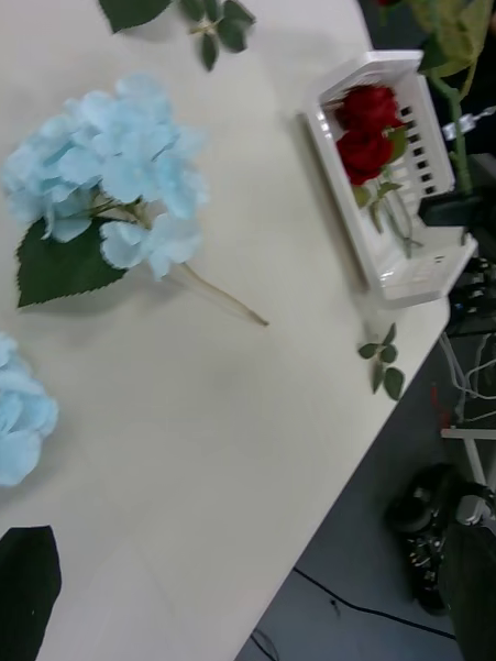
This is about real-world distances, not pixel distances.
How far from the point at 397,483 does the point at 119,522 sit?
7.316 feet

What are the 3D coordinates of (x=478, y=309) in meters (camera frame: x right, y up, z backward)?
(0.570, 0.052, -1.054)

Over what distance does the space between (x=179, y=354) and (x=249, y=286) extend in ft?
0.44

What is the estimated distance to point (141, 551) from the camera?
0.37 metres

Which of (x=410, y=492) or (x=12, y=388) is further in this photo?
(x=410, y=492)

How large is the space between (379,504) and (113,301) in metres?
2.12

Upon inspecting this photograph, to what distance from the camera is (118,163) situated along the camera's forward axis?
0.29m

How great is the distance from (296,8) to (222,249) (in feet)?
1.56

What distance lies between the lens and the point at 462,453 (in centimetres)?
296.5

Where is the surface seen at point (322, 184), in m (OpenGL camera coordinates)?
(0.116, 0.228, -0.665)

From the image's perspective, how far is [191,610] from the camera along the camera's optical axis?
1.323 ft

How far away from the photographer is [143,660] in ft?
1.19

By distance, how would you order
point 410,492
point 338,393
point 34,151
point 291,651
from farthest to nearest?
point 410,492 > point 291,651 > point 338,393 > point 34,151

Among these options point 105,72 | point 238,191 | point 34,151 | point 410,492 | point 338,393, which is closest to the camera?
point 34,151

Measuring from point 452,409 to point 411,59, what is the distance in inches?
106.64

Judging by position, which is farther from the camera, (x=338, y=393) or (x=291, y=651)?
(x=291, y=651)

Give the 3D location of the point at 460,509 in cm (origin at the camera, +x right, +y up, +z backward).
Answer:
(110.7, -93.6, -223.1)

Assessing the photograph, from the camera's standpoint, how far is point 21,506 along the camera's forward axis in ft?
1.02

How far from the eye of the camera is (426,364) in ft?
9.03

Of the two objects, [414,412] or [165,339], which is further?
[414,412]

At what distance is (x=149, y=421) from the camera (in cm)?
39.6

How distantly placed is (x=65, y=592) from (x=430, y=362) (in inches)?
110.55

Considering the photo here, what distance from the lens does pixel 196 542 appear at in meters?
0.42
